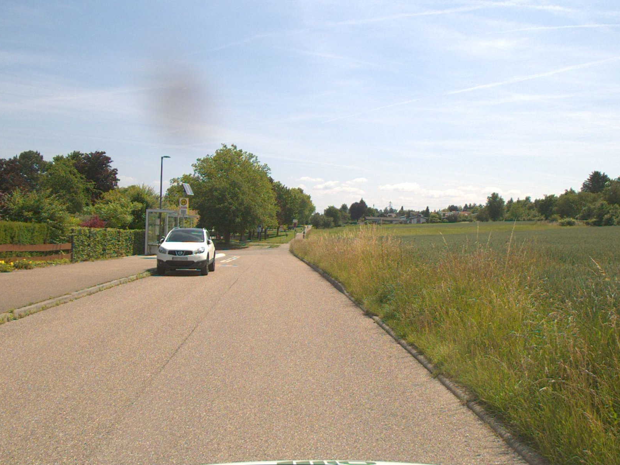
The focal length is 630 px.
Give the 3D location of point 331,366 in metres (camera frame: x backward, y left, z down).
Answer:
(-7.18, -0.25, 1.46)

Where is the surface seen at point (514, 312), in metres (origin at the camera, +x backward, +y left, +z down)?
(-6.49, -2.09, 0.79)

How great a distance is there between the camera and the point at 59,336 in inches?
343

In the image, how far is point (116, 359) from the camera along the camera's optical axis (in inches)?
289

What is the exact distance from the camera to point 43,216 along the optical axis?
867 inches

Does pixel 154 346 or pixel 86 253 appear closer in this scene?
pixel 154 346

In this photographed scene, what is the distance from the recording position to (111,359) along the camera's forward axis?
7346 mm

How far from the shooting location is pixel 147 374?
6.63 m

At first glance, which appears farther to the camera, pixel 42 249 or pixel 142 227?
pixel 142 227

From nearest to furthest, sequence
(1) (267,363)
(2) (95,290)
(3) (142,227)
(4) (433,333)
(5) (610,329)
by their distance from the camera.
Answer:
(5) (610,329) → (1) (267,363) → (4) (433,333) → (2) (95,290) → (3) (142,227)

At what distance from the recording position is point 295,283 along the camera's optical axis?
732 inches

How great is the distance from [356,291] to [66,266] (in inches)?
504

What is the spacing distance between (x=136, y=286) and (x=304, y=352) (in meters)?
9.96

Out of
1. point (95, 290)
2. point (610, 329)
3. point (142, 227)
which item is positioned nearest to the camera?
point (610, 329)

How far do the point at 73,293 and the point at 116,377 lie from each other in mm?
7619

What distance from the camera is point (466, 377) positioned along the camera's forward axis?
6239mm

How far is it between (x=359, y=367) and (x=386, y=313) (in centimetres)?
349

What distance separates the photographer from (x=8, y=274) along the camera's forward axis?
1713cm

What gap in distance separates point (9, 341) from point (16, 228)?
1196cm

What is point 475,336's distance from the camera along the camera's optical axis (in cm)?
645

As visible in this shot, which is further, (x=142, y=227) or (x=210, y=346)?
(x=142, y=227)

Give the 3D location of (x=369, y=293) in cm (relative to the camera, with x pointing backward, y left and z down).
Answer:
(-1280, -121, 119)

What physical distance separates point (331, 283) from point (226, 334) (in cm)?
992
